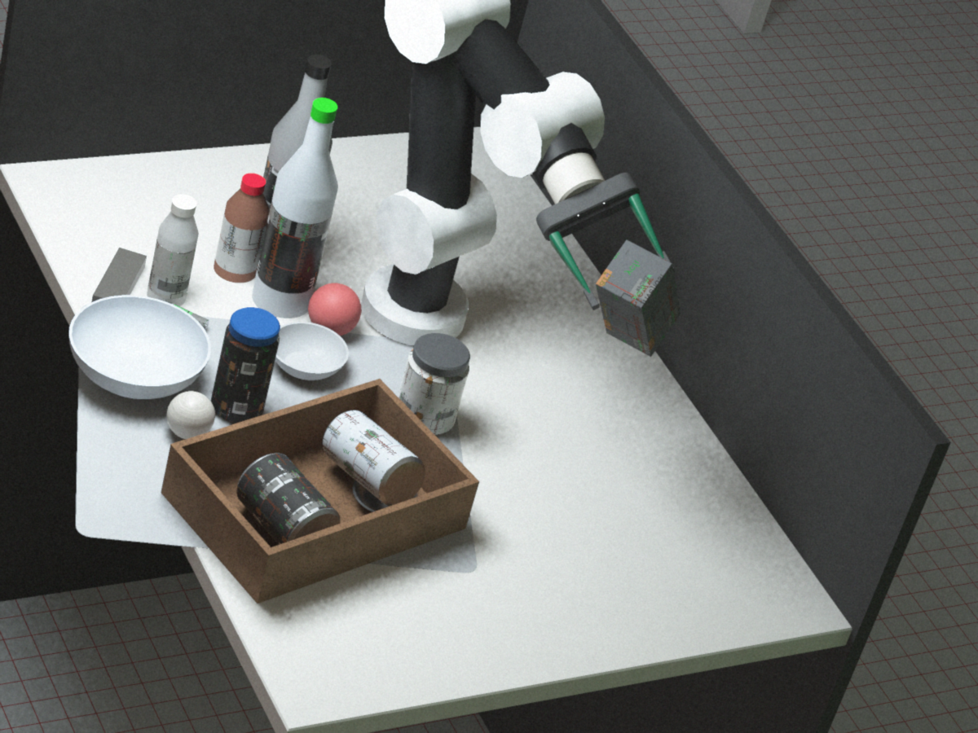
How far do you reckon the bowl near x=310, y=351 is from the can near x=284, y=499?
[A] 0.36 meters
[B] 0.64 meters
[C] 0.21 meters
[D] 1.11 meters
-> A
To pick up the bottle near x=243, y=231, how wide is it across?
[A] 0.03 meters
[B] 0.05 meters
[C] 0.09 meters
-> B
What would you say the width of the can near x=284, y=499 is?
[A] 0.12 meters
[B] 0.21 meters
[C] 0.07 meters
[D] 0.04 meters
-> C
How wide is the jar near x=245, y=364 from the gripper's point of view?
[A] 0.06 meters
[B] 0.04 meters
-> A
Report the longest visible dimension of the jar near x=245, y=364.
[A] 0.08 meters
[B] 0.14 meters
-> B
